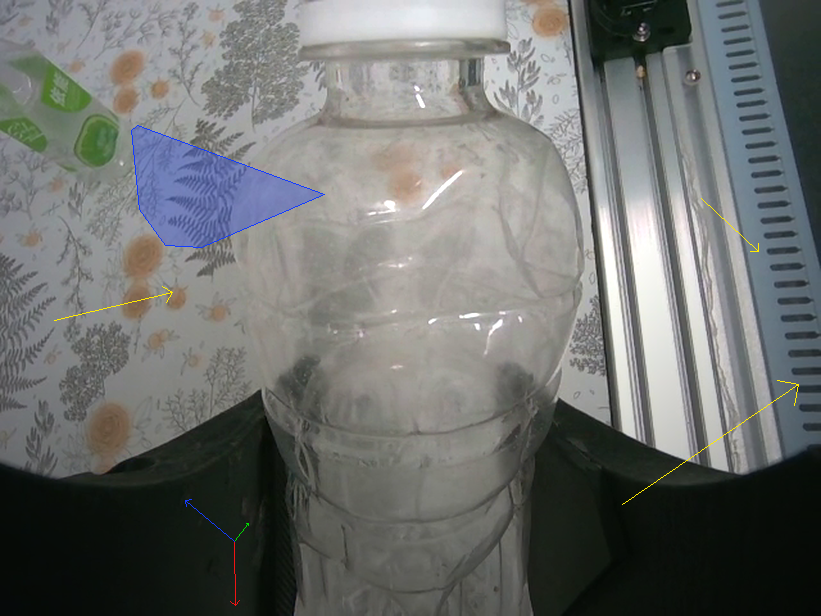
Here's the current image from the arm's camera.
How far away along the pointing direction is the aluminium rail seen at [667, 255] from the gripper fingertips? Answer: I'd say 16.5 cm.
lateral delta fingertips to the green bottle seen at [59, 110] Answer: 27.9 cm to the left to line up with the green bottle seen at [59, 110].
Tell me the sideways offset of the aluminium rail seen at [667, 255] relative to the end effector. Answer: It's 17.3 cm to the right.
